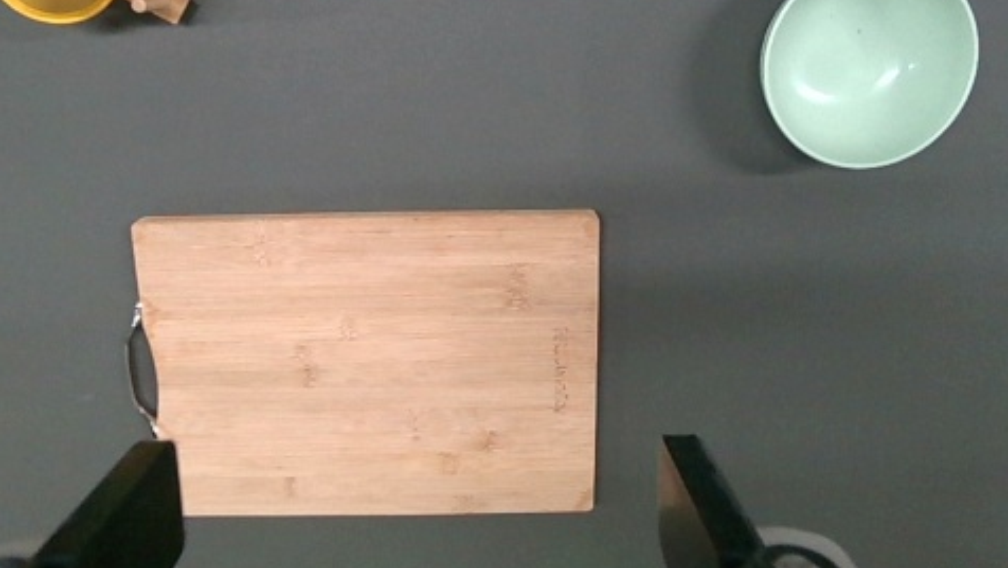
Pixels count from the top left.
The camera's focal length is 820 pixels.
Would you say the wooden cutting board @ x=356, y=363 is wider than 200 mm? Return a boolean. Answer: true
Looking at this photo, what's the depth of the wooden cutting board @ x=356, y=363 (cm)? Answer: 60.2 cm
